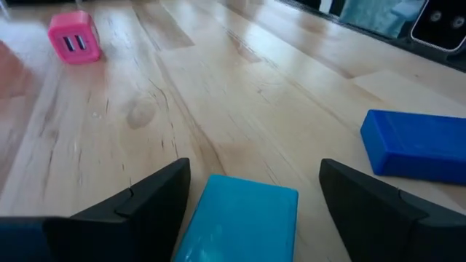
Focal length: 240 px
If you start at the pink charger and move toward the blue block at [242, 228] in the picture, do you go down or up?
down
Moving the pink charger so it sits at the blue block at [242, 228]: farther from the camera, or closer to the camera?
closer
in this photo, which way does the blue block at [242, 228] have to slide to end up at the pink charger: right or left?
left
